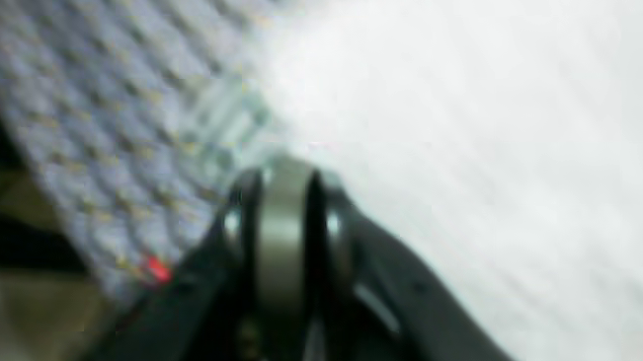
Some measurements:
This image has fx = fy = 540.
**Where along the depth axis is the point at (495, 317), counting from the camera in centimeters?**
Maybe 15.7 cm.

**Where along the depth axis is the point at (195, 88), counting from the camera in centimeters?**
Maybe 24.1 cm.

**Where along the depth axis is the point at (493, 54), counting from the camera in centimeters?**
Maybe 17.5 cm.

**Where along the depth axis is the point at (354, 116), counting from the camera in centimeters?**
Maybe 19.6 cm.

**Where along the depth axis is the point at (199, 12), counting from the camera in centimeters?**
Maybe 25.0 cm.

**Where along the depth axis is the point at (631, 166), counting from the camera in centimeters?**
Maybe 14.9 cm.

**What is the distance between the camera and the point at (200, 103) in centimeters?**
23.8 cm or so.

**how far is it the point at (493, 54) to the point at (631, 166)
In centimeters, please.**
It's about 5.3 cm.

